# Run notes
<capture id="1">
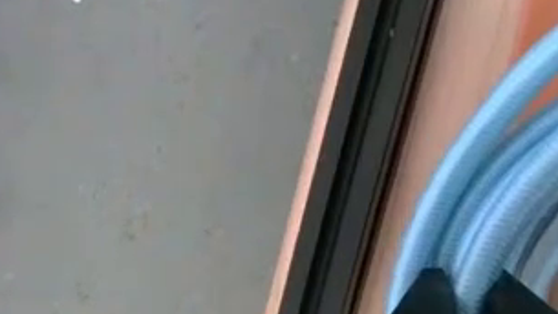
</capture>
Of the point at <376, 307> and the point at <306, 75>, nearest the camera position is the point at <376, 307>.
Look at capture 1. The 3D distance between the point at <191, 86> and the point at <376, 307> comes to 39 in.
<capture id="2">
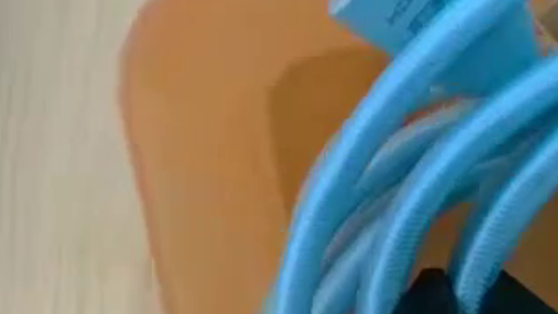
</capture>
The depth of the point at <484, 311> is 3 in.
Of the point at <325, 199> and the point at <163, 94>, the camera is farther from the point at <163, 94>.
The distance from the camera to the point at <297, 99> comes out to 6 in.
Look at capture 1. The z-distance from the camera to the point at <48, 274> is 50 in.
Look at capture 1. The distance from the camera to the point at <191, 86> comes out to 45 in.
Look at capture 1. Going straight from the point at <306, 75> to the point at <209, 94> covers 7 in.
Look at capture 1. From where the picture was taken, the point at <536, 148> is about 3 in away.
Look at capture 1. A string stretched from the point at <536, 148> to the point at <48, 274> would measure 52 in.
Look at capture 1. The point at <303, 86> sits 41 in from the camera.
